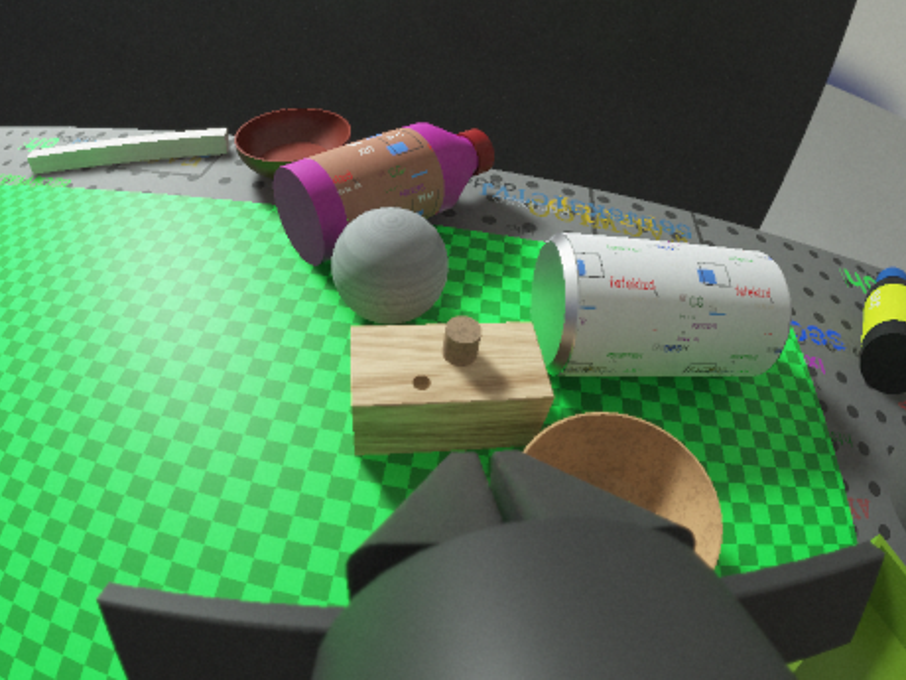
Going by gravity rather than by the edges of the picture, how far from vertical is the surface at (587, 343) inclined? Roughly 15 degrees.
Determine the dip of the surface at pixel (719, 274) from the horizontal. Roughly 14 degrees.
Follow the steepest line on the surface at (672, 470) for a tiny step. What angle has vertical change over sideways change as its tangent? Roughly 75 degrees.
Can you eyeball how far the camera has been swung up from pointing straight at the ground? Roughly 42 degrees.
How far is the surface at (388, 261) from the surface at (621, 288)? Roughly 4in.
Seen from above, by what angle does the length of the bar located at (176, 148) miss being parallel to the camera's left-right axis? Roughly 8 degrees.
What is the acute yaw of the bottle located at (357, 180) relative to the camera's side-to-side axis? Roughly 41 degrees.
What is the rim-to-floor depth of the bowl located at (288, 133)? Roughly 1in.
